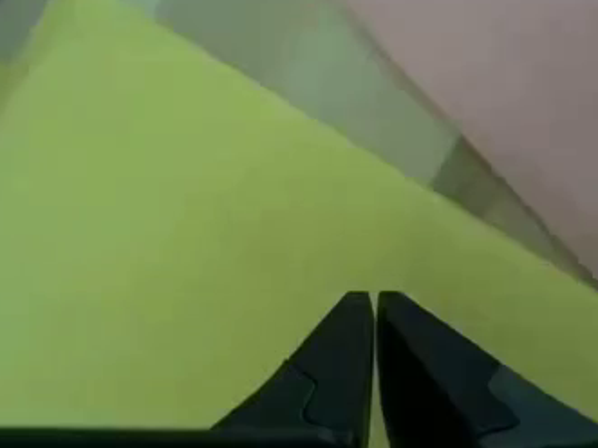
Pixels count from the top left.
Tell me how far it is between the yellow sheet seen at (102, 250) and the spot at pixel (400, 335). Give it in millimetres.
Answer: About 97 mm
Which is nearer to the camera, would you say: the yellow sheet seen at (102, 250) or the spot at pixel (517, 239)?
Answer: The spot at pixel (517, 239)
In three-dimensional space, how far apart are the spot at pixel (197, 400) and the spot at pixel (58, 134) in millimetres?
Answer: About 84 mm
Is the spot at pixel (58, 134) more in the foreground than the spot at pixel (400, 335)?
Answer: Nope
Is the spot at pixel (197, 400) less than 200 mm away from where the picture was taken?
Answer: Yep
